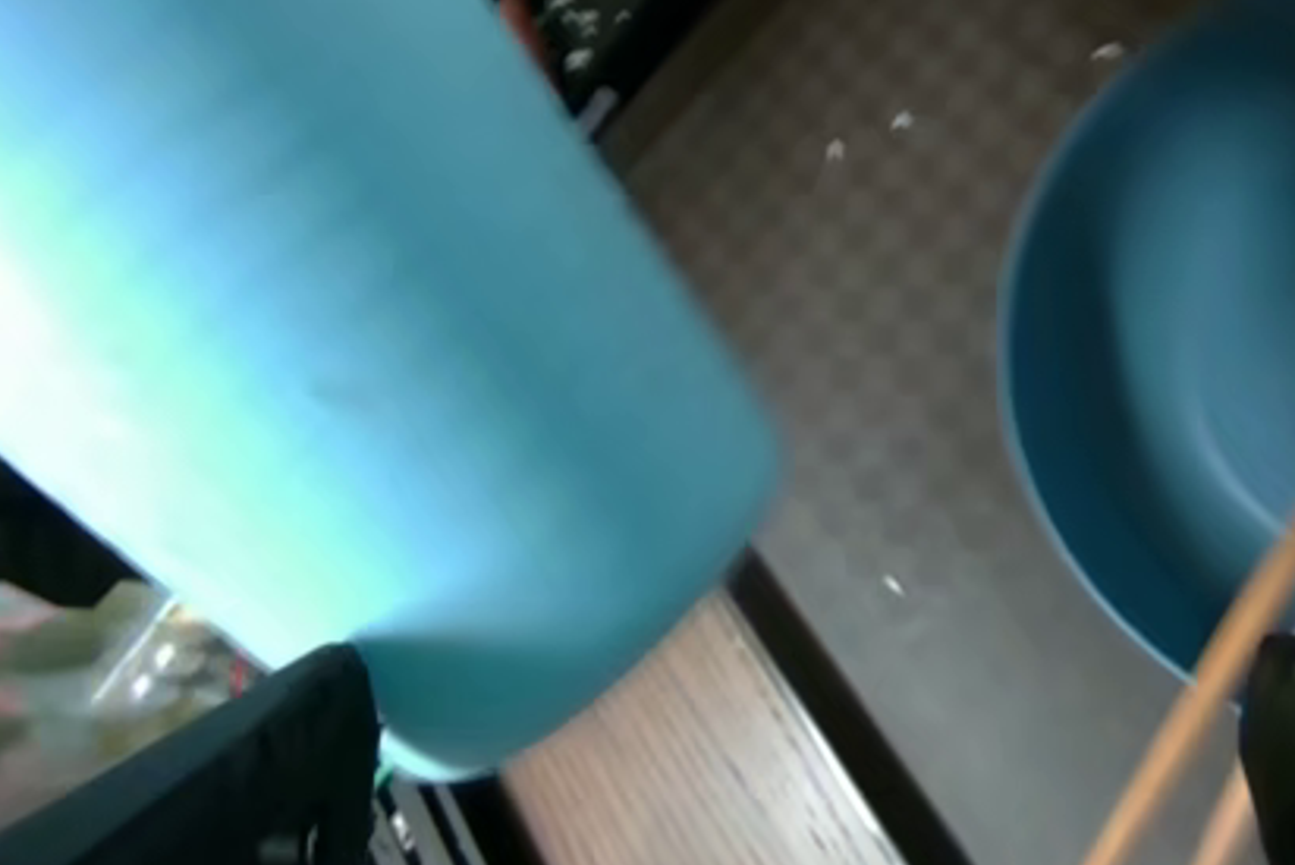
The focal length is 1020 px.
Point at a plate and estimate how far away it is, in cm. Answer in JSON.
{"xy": [1268, 174], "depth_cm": 29.5}
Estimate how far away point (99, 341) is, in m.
0.083
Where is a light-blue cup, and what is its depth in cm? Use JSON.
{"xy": [212, 218], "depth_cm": 8.3}
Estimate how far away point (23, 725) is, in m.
1.278
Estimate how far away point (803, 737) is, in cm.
33.4
